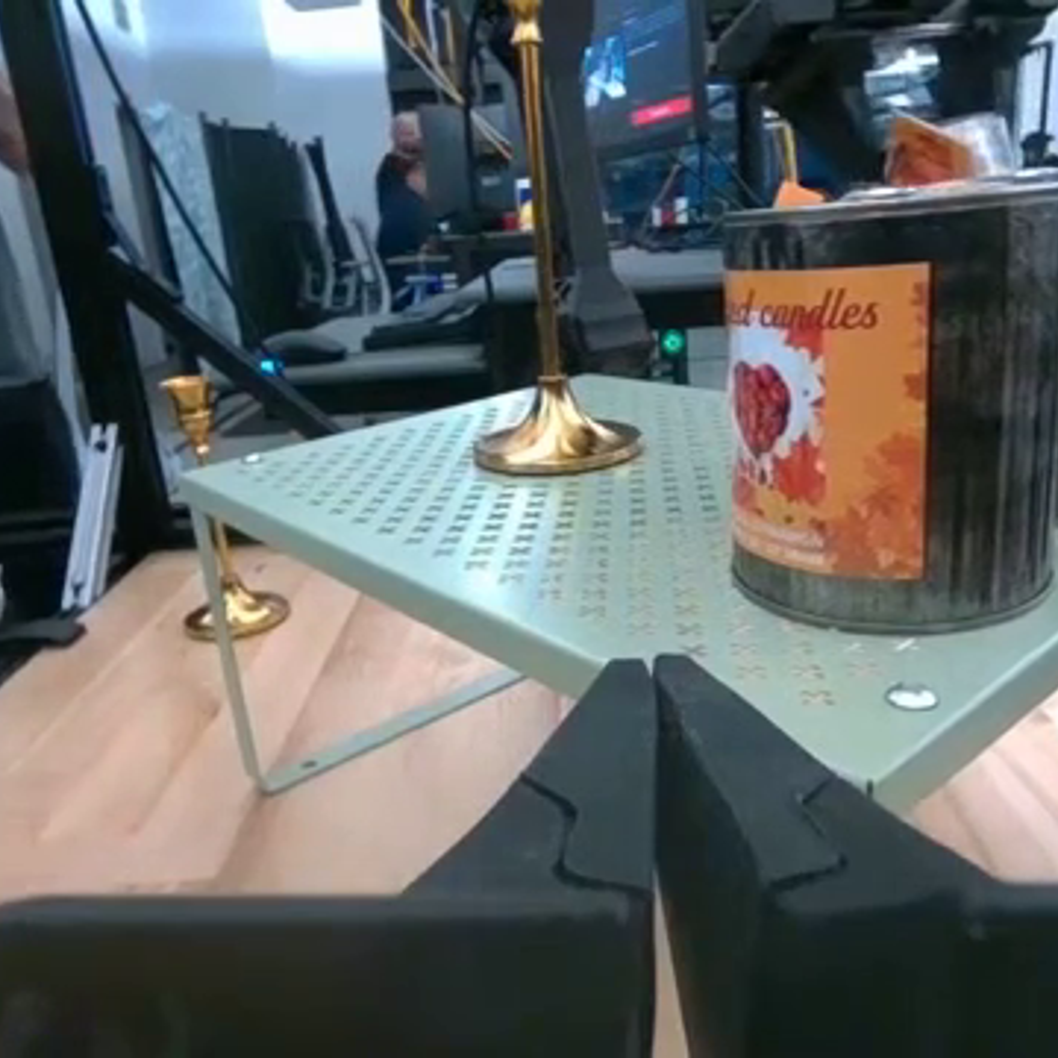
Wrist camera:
Is the orange label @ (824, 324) narrow enough to fit in the gripper, which opens to 4 in?
a: Yes b: No
Answer: a: Yes
If the camera stays put, does the orange label need to go right or left to end up horizontally centred?
a: right b: left
Answer: b: left
